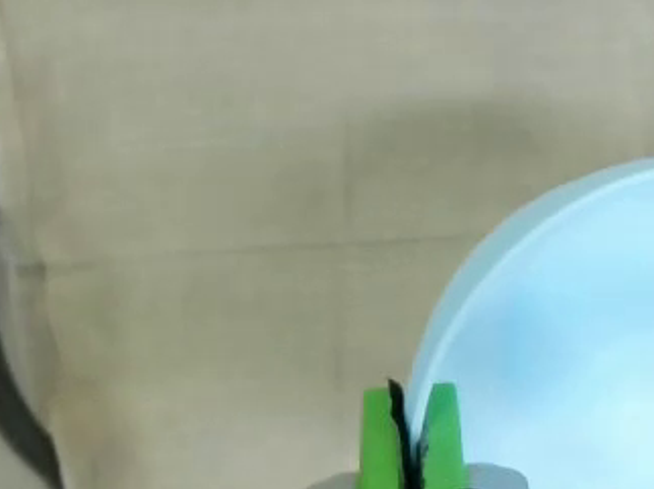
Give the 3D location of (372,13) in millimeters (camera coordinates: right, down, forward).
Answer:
(13, -67, 206)

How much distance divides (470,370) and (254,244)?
8.7 centimetres

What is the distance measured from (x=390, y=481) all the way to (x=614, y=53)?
0.554 feet

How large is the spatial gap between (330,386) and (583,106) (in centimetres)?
12.4

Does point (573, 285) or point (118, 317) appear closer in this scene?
point (573, 285)

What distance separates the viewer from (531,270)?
15.1 centimetres

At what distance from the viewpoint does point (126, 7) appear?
0.195m

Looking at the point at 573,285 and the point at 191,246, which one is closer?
the point at 573,285

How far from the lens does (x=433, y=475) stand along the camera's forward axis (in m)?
0.115

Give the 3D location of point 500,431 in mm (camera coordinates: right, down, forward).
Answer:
(39, 43, 162)

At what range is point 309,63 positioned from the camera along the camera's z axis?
208 mm

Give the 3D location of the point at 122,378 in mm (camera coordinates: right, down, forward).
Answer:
(-65, 44, 229)

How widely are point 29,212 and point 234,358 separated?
78mm

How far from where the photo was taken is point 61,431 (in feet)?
0.754

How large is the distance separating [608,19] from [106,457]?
21.9cm

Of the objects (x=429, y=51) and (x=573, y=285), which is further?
(x=429, y=51)

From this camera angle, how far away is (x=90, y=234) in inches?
8.41

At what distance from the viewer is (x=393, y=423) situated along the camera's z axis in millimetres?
135

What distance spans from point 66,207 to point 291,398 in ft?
0.308

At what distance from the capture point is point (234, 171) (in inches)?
8.40

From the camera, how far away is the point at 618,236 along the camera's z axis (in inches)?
5.89
